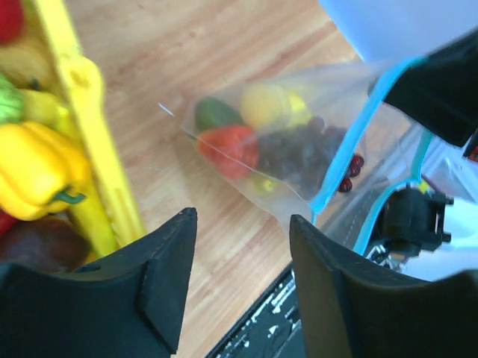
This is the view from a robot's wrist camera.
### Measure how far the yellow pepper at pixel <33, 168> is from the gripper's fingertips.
roughly 20 centimetres

